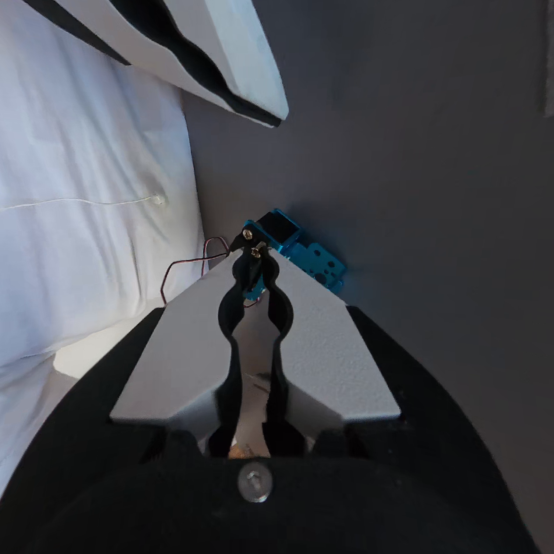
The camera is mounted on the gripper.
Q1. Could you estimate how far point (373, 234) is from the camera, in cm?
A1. About 14.3cm.

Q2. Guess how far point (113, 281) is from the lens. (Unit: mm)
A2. About 284mm.

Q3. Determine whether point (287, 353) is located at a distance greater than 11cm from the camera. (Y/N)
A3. N.

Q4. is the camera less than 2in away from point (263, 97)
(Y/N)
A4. N.

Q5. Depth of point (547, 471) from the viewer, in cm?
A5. About 12.2cm.

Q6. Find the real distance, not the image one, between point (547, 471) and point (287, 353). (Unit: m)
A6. About 0.123m.

